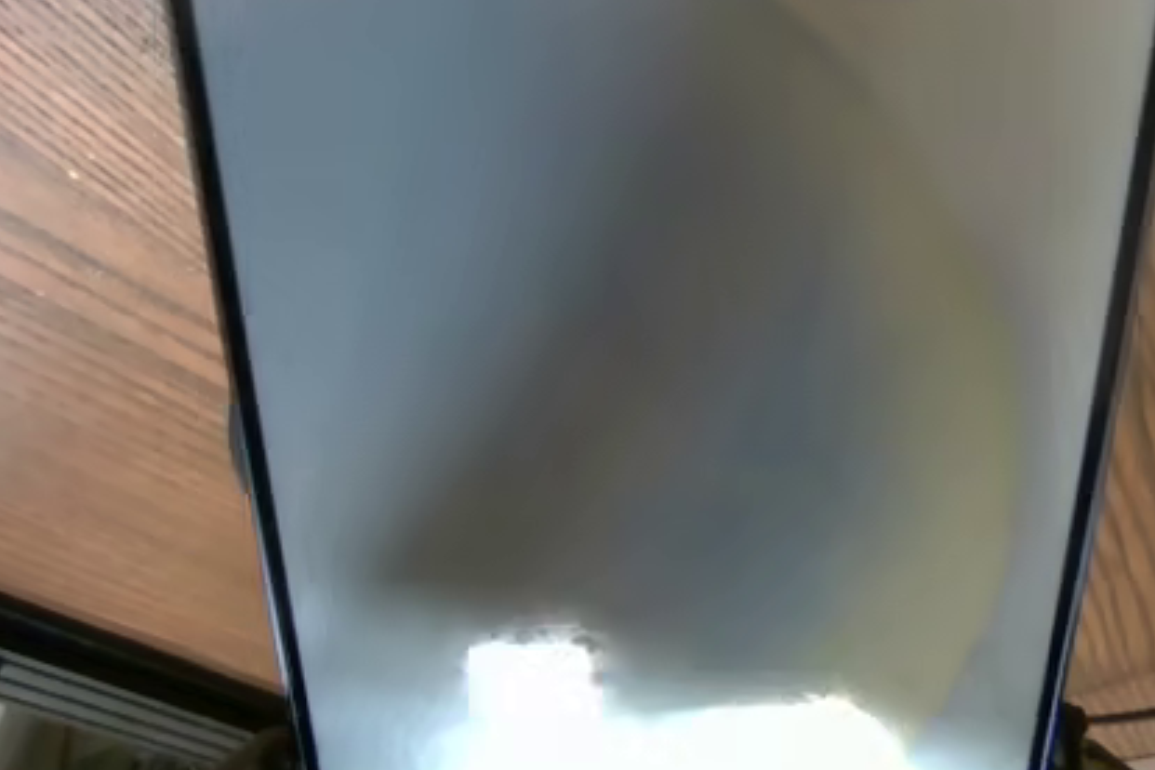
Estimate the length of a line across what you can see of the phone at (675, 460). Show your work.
True size ≈ 7.0 cm
Endpoints: (244, 460), (1103, 460)
Apparent size = 1103 - 244 = 859 px
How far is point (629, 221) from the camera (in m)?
0.065
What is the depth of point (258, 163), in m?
0.064
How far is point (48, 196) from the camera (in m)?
0.178
